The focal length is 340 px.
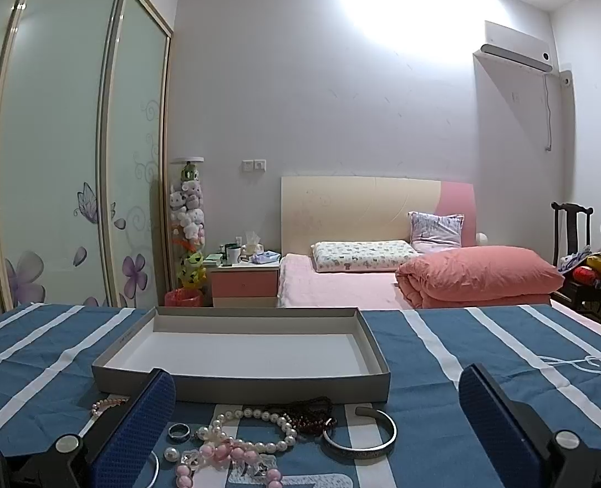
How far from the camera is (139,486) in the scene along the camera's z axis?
0.190 meters

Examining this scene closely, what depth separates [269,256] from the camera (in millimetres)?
2257

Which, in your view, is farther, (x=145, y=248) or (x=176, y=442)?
(x=145, y=248)

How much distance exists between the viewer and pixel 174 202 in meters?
2.189

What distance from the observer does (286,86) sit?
2.295 metres

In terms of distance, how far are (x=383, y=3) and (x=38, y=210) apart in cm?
269.2

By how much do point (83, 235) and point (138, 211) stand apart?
612mm

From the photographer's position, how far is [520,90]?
90.61 inches

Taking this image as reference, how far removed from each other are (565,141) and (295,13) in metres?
2.599

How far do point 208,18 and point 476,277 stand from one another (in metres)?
2.567

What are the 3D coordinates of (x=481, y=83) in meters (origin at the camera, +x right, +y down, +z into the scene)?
(1.448, -1.350, 2.299)

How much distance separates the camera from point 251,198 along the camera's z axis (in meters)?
2.404

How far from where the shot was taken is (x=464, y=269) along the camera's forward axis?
126.7 cm

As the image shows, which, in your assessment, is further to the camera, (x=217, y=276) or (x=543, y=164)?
(x=543, y=164)

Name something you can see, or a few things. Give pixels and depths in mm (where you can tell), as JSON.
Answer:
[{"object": "open cuff", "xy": [362, 434], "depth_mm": 266}, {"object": "tray", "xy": [376, 350], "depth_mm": 376}, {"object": "pearl strand", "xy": [262, 432]}, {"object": "small ring", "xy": [178, 430]}]

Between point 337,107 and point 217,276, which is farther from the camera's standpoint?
point 337,107

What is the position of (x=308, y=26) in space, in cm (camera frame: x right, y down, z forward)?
(3.9, -165.8, 222.3)

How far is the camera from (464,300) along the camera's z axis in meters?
1.222
